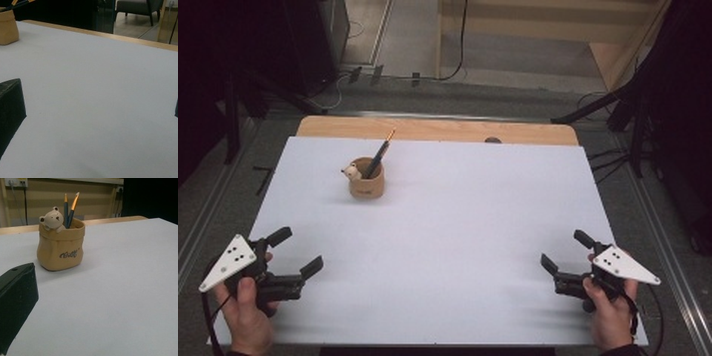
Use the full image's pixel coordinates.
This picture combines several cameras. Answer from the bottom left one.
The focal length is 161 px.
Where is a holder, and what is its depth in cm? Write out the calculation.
Pixel: (61, 244)
Endpoints: (38, 230), (84, 232)
Span in the image = √((84 - 38)² + (232 - 230)²) = 46 px
True span ≈ 7.4 cm
Distance from the camera = focal length × true span / span in the image = 161 × 7.4 / 46 = 25.9 cm
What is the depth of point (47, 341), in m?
0.175
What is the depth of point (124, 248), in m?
0.409
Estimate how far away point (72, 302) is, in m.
0.227
